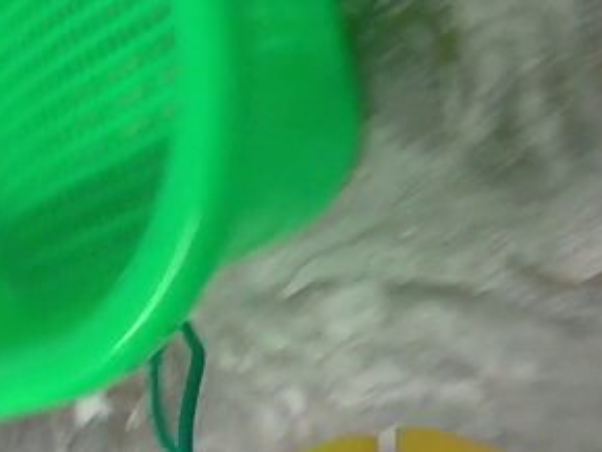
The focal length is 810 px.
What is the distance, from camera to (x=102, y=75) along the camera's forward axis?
31.0 centimetres

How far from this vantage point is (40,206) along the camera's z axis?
13.24 inches

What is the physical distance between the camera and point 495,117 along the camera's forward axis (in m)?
0.213

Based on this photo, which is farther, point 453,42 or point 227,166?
point 453,42

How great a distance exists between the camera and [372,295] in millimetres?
240

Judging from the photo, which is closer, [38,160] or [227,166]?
[227,166]

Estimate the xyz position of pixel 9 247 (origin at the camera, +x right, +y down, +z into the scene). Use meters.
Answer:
(-0.120, 0.008, 0.349)

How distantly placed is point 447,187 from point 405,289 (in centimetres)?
3.2

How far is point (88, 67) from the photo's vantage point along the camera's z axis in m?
0.315

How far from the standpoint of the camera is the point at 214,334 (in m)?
0.282

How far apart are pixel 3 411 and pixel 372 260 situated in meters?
0.105

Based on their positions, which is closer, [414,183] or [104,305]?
[104,305]

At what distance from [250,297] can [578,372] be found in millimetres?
112

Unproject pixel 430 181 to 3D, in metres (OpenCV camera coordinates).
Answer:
(0.037, -0.013, 0.226)

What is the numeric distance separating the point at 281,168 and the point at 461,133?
0.058 meters

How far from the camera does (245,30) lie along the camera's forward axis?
0.486 feet

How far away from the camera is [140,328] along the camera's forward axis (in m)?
0.159
